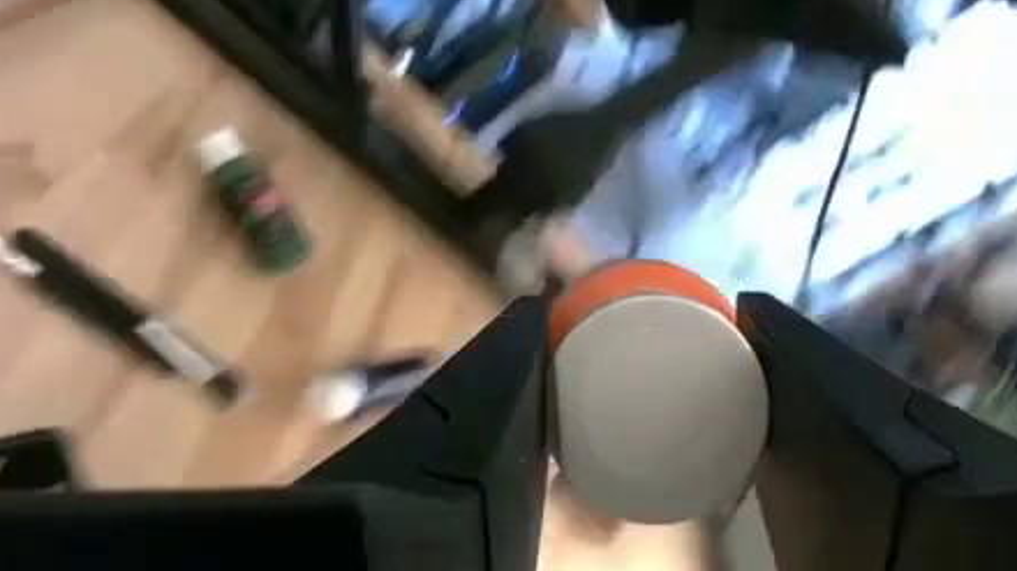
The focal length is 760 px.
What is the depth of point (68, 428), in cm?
34.4
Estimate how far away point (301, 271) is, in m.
0.518
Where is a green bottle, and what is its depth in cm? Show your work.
Position in the image: (248, 193)
Edge pixels: (212, 131), (292, 267)
Span in the image = √((292 - 212)² + (267 - 131)²) = 158 px
True span ≈ 10.3 cm
Distance from the camera = focal length · true span / span in the image = 760 · 10.3 / 158 = 49.5 cm
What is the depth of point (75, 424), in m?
0.348
